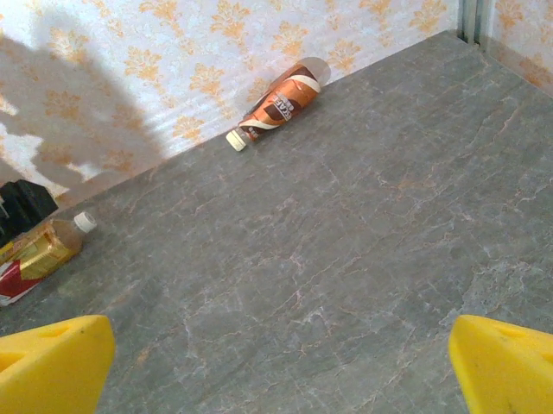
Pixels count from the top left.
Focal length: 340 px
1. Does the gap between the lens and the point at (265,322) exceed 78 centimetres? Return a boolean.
False
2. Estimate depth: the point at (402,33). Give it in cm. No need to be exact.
Maybe 54 centimetres.
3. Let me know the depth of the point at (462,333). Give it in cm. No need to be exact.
About 9 centimetres.
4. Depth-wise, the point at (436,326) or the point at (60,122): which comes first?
That's the point at (436,326).
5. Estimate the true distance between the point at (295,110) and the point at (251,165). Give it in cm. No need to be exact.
It's about 11 centimetres.
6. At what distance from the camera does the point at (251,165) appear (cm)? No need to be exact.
The depth is 52 centimetres.
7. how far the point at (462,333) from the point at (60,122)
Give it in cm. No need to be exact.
They're about 62 centimetres apart.
